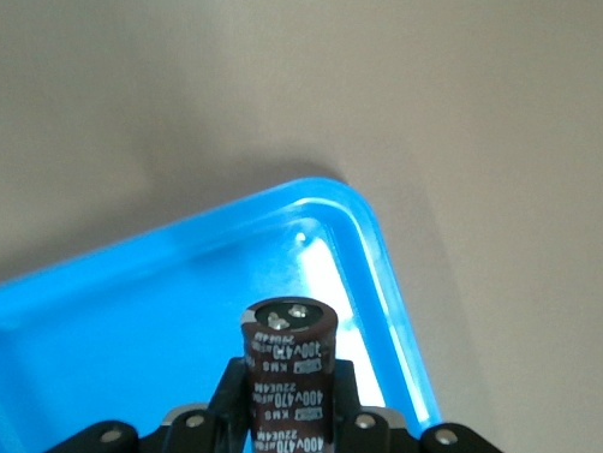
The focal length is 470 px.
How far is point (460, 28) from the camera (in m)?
0.27
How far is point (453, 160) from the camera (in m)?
0.28
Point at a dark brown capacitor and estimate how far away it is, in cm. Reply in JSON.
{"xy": [290, 389], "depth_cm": 13.3}
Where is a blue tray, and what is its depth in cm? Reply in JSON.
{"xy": [378, 263], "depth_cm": 25.2}
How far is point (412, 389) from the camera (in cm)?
26.3
